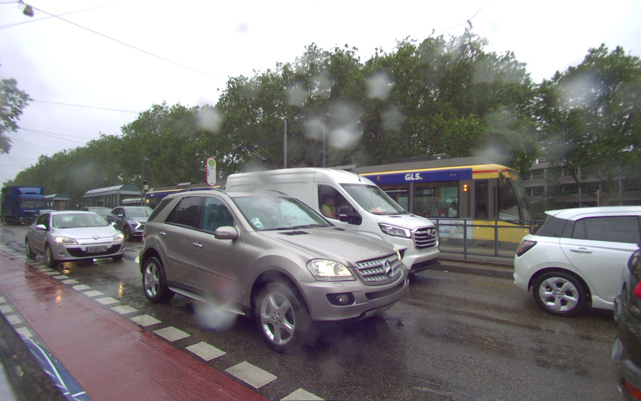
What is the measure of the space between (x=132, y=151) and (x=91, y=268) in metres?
58.5

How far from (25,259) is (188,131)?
1800 inches

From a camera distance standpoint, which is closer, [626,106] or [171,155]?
[626,106]

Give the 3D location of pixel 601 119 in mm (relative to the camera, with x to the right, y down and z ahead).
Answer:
(33150, -9017, 38626)

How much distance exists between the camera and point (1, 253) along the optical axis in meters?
11.9

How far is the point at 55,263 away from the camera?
861cm

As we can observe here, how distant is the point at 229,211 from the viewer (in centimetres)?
421

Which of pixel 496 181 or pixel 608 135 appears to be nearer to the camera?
pixel 496 181

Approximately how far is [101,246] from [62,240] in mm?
889

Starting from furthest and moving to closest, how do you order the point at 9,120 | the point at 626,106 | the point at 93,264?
the point at 626,106, the point at 9,120, the point at 93,264

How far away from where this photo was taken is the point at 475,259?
26.6 ft

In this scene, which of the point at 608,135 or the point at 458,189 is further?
the point at 608,135

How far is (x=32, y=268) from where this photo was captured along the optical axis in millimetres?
8714

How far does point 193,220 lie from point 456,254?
6.69 m

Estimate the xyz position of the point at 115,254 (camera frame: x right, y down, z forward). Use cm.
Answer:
(-552, 148, 917)

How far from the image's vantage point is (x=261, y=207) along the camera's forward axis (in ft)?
17.9

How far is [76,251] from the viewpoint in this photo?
857cm

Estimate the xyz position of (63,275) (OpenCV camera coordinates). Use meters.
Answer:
(-5.89, 1.74, 7.80)

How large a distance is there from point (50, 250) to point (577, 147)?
163 feet

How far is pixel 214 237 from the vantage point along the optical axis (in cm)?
404

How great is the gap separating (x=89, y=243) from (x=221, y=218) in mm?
6889

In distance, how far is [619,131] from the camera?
37.4 m

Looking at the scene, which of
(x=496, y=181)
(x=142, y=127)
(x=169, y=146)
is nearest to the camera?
(x=496, y=181)
